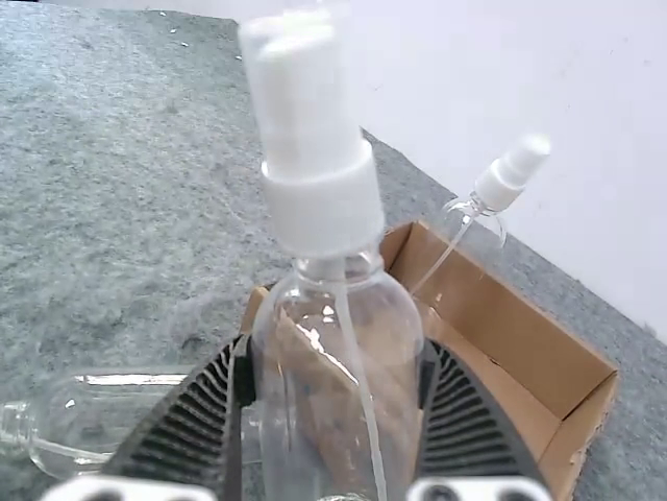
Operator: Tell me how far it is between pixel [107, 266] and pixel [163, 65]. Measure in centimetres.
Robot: The vector from pixel [107, 266] to pixel [163, 65] has a length of 31.0 cm.
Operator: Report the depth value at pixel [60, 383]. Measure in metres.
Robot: From where the picture was taken, pixel [60, 383] is about 0.210 m away.
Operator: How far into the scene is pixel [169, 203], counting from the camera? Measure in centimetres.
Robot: From where the picture was taken, pixel [169, 203] is about 33.9 cm away.
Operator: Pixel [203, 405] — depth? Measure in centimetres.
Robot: Pixel [203, 405] sits 10.2 cm from the camera.
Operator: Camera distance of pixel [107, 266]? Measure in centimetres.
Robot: Pixel [107, 266] lies at roughly 27.5 cm from the camera.
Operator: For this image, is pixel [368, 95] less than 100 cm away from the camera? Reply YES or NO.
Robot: YES.
